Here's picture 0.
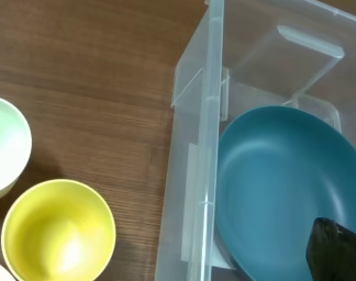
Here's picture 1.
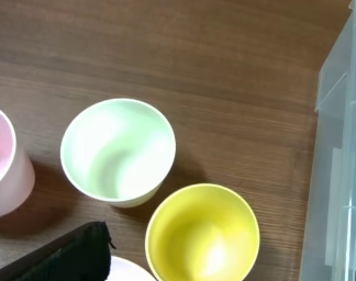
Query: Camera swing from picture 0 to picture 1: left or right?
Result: left
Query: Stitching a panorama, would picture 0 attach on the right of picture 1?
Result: yes
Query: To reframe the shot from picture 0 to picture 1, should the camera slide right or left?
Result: left
